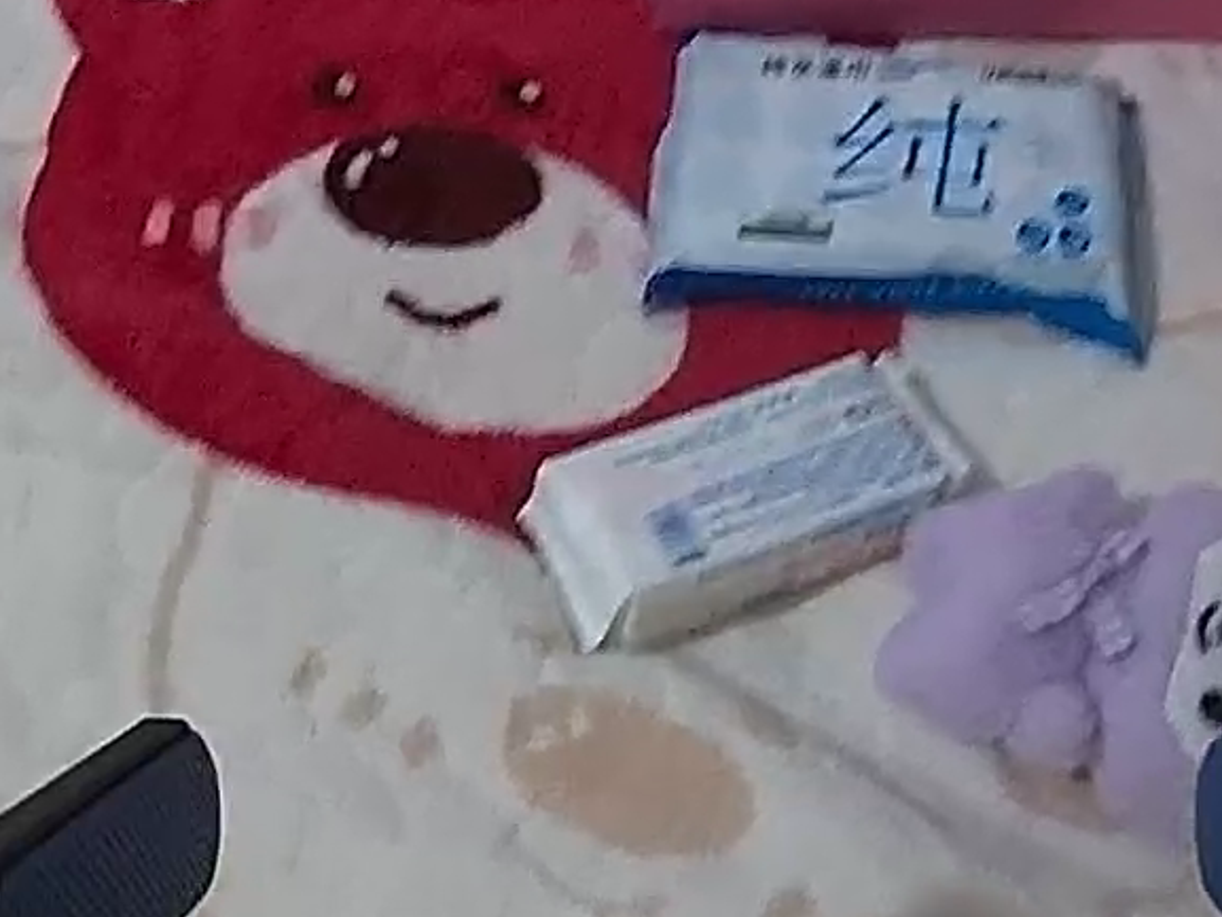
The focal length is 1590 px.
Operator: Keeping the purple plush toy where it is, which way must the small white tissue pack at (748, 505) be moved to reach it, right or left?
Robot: right
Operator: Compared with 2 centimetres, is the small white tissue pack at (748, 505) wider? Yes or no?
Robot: yes
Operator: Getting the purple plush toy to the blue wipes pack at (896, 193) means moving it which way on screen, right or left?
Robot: left
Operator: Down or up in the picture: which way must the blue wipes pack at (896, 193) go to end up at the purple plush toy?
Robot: down
